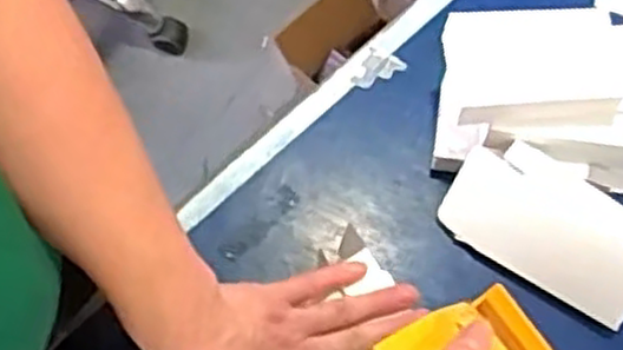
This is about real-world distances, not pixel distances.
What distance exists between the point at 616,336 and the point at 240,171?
303 millimetres

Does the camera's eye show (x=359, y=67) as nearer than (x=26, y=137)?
No

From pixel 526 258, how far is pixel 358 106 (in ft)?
0.583

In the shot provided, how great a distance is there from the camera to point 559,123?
62.2 cm

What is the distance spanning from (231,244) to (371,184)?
0.115 meters

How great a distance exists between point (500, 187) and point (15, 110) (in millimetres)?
362

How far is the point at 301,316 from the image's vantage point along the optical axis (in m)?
0.550

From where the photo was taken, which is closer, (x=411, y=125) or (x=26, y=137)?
(x=26, y=137)

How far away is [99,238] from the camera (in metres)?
0.419

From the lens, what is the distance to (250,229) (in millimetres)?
673

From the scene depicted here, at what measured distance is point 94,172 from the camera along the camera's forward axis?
406 millimetres

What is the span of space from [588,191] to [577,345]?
0.370 feet

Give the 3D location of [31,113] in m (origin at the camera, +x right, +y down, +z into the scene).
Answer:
(-0.118, -0.026, 0.380)

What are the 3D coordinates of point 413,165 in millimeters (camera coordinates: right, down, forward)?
(79, -7, 690)

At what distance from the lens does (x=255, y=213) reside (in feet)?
2.222

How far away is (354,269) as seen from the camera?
58.2 centimetres

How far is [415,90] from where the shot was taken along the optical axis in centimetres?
71.0

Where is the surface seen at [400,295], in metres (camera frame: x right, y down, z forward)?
(0.057, 0.077, 0.569)

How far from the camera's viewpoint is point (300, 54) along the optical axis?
1.317 meters

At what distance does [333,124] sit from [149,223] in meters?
0.292
